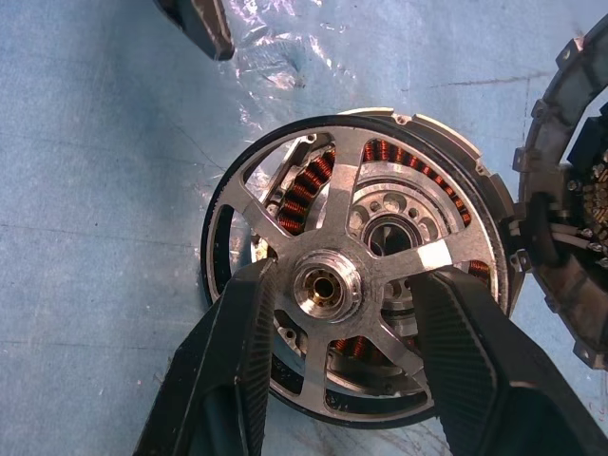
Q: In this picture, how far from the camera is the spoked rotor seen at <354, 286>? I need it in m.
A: about 0.091 metres
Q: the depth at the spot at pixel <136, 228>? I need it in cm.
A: about 13.6 centimetres
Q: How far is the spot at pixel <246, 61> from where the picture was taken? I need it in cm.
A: about 16.4 centimetres
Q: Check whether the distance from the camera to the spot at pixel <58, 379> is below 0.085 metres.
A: nope
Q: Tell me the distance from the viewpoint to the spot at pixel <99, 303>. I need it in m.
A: about 0.128 metres
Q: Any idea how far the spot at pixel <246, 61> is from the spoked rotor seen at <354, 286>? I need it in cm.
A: about 12.0 centimetres
